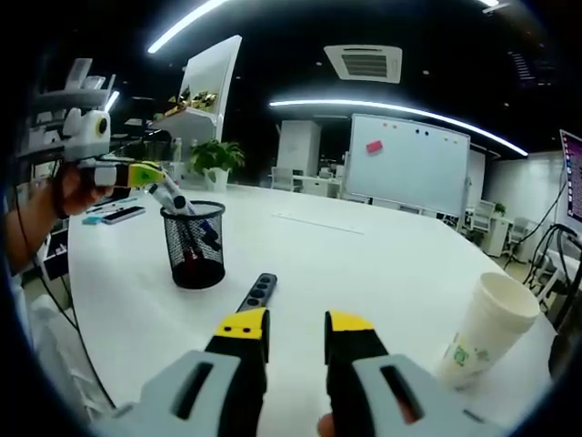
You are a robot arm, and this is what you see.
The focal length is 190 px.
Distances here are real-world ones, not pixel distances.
I'm wondering how far the point at column 357, row 262 is from the point at column 381, row 127. No need to be exact. Use a full sentence.
=> The 3D distance between the point at column 381, row 127 and the point at column 357, row 262 comes to 1.16 m.
From the camera, how far is the point at column 316, row 153? No need to be exact. Use a full sentence.
=> The estimated depth of the point at column 316, row 153 from the camera is 6.08 m.
Estimate how far from the lens the point at column 357, row 262 is. No need to be exact. Use a full sentence.
=> The range from the camera to the point at column 357, row 262 is 0.34 m.
Tell me how far into the scene the point at column 334, row 158 sits, measured from the camera. No need to be exact. Use a full sentence.
=> The depth of the point at column 334, row 158 is 5.95 m.
What is the depth value of the point at column 182, row 257? No need to be exact. Use a full sentence.
=> In this image, the depth of the point at column 182, row 257 is roughly 0.19 m.
the point at column 381, row 127 vs the point at column 172, row 226, which is further away
Use a full sentence.
=> Depth comparison of the point at column 381, row 127 and the point at column 172, row 226: the farther is the point at column 381, row 127.
If I'm looking through this camera, how far away is the point at column 262, row 268? No need to be exact. Use a full sentence.
=> From where the picture was taken, the point at column 262, row 268 is about 0.29 m away.
